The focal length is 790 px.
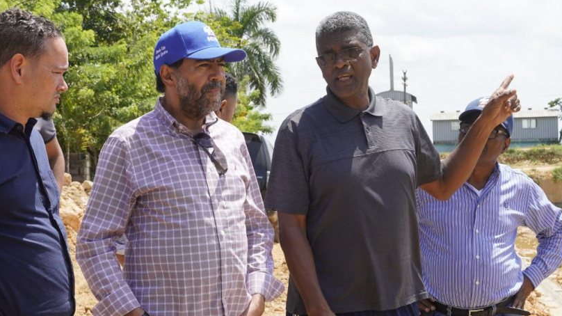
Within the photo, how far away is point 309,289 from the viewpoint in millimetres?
3148

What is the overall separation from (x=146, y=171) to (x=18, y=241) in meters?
0.66

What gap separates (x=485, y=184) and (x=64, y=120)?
46.6 feet

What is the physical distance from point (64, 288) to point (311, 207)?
111 cm

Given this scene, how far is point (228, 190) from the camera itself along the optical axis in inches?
125

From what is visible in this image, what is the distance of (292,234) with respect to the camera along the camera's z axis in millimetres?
3227

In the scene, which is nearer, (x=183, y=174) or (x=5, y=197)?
(x=5, y=197)

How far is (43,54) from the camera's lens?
261 cm

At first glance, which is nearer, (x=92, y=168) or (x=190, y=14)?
(x=92, y=168)

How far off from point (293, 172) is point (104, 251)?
0.83 meters

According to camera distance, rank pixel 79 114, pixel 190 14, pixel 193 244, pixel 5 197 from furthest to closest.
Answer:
pixel 190 14 → pixel 79 114 → pixel 193 244 → pixel 5 197

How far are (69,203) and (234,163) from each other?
713 cm

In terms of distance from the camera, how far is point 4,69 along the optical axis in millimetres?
2598

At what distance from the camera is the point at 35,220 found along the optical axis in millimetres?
2568

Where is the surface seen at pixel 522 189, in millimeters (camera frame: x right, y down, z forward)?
(1270, 168, 4271)

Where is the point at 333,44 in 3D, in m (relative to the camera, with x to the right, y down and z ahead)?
(0.22, -0.48, 3.39)

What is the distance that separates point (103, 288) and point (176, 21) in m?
19.6

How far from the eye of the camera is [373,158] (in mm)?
3288

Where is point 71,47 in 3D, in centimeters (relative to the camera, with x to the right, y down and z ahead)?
(-463, -245, 1738)

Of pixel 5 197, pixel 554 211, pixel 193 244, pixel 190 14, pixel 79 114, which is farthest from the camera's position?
pixel 190 14

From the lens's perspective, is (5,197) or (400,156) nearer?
(5,197)

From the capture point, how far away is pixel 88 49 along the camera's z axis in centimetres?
1775

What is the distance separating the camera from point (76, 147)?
699 inches
